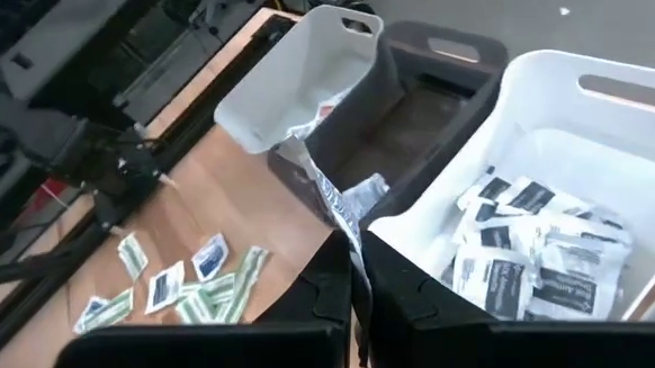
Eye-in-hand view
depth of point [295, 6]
Its depth is about 2184 mm.
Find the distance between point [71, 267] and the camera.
Its depth is about 554 mm.
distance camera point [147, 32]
3111 mm, roughly.
